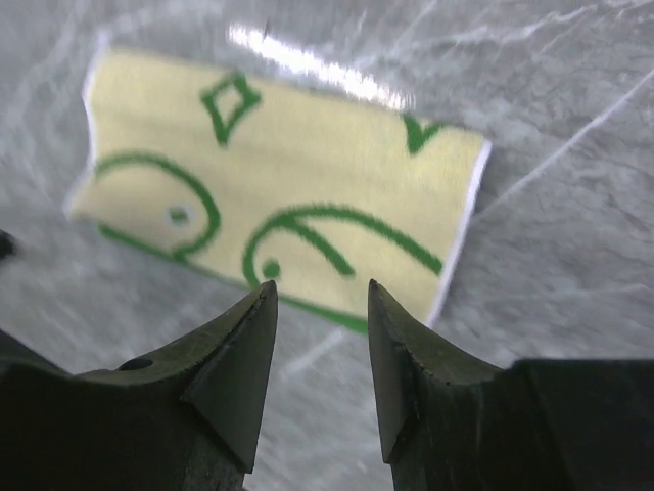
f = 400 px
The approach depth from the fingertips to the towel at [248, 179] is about 11 cm.
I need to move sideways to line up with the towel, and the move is 5 cm left.
